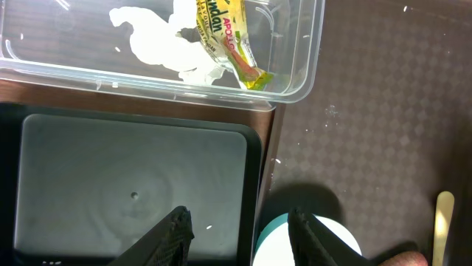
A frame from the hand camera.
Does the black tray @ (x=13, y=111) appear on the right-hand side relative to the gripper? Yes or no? no
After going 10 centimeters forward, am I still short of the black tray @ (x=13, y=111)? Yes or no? yes
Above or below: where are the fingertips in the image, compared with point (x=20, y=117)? below
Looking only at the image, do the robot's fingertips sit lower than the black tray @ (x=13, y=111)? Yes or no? yes
